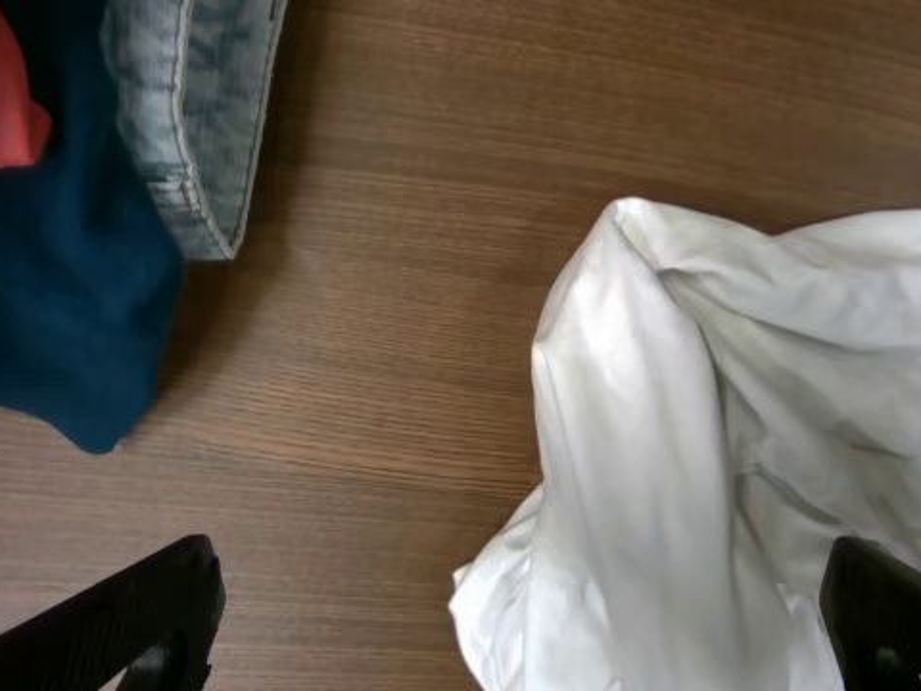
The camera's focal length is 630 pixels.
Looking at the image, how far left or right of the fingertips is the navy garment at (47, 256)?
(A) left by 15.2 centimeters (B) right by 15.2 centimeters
(A)
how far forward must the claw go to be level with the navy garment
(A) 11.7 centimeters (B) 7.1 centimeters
(A)
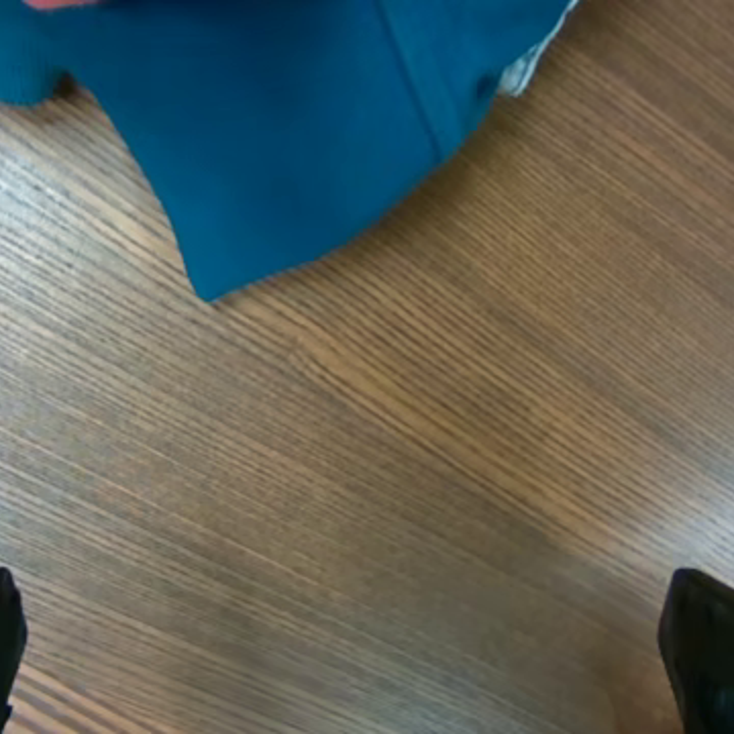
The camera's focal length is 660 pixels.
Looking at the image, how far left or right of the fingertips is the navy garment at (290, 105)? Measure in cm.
left by 1.2 centimeters
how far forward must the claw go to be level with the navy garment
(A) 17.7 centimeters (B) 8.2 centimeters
(B)
